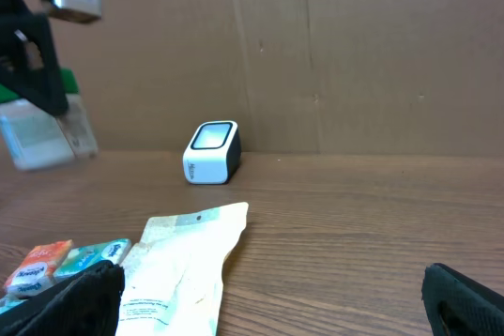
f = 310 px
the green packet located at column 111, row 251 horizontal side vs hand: Left
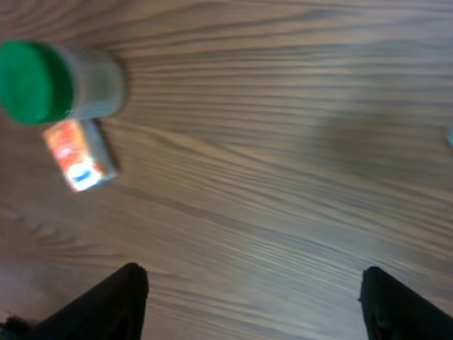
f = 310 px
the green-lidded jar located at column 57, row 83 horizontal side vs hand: Left
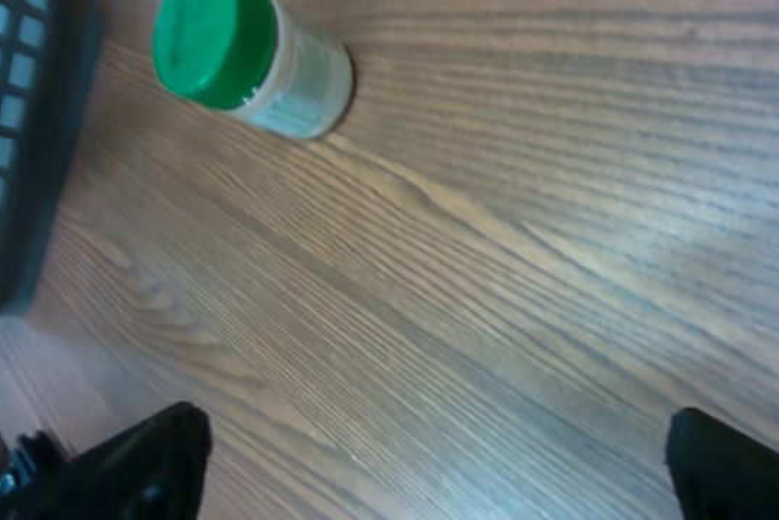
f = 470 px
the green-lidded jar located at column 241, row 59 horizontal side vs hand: Left
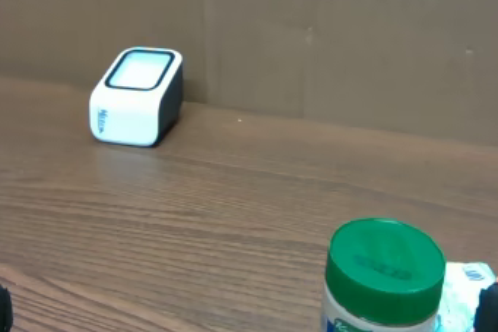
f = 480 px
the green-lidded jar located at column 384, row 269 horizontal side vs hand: Right
